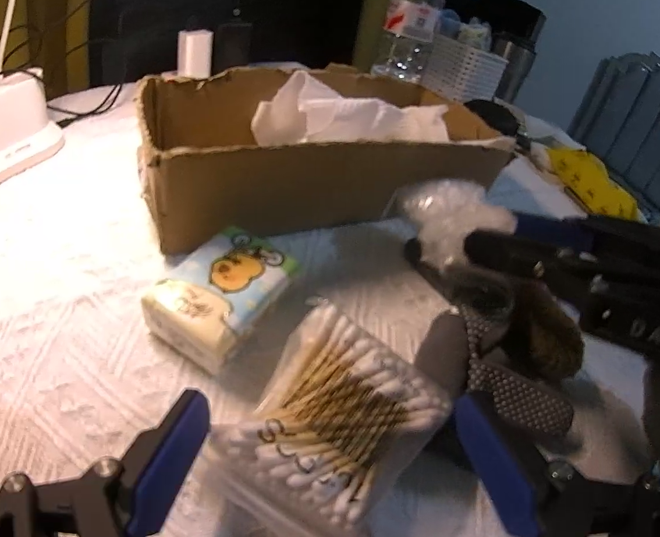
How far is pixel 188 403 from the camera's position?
0.09 metres

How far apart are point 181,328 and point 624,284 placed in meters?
0.17

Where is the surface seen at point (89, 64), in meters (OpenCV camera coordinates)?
(-0.388, -0.346, 0.415)

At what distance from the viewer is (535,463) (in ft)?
0.22

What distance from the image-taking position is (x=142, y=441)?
0.07 meters

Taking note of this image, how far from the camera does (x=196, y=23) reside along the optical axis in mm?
296

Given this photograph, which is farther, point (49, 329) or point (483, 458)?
point (49, 329)

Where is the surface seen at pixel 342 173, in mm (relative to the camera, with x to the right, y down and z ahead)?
(7, -52, 191)

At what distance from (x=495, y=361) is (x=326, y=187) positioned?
128 mm

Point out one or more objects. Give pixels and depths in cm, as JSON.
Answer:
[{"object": "tissue pack", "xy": [223, 293], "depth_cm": 14.4}, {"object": "cardboard box", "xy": [310, 182], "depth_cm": 18.8}, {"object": "yellow paper", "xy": [589, 182], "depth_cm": 36.1}]

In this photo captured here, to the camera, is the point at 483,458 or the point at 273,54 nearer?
the point at 483,458

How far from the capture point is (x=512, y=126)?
0.41m

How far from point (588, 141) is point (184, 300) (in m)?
2.29

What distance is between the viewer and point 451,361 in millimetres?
148

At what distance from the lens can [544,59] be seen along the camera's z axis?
1524 mm

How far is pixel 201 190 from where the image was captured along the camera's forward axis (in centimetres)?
16.3

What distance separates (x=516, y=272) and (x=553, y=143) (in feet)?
1.49

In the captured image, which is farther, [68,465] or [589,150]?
[589,150]
